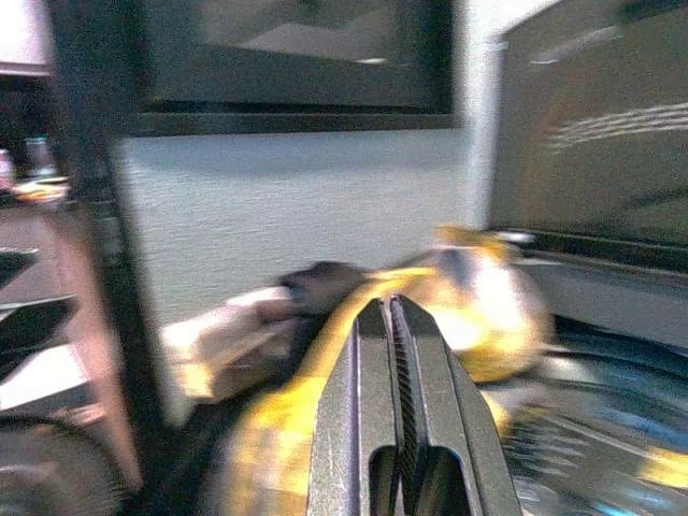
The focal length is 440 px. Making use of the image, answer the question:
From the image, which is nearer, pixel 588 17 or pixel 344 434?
pixel 344 434

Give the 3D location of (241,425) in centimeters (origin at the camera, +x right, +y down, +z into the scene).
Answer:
(-7.1, 11.8, 29.3)

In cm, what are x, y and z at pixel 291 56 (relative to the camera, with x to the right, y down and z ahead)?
(-7.4, -26.8, 59.1)

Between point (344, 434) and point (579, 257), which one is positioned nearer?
point (344, 434)

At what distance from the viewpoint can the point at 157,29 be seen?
0.46 m

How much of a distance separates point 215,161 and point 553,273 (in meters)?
0.43

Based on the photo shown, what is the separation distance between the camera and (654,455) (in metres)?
0.21

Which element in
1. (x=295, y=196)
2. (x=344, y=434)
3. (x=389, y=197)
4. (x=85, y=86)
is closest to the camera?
(x=344, y=434)

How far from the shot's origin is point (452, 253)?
30.8 centimetres

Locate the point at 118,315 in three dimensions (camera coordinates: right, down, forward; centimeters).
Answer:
(-25.1, 7.0, 47.5)

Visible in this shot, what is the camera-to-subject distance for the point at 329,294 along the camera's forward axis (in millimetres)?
322

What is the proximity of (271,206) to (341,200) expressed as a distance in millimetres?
119

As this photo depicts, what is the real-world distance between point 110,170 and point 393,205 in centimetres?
42.4

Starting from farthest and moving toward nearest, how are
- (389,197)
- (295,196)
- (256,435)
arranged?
(389,197) → (295,196) → (256,435)

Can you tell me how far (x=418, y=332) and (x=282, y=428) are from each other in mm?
205

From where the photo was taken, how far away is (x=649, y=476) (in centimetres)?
20.4

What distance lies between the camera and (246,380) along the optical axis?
0.993 feet

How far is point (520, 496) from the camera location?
208 mm

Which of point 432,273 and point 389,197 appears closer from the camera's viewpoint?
point 432,273

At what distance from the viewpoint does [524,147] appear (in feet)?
1.81

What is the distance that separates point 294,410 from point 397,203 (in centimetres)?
50.2

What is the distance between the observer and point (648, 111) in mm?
450

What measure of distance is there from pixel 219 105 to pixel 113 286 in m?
0.24
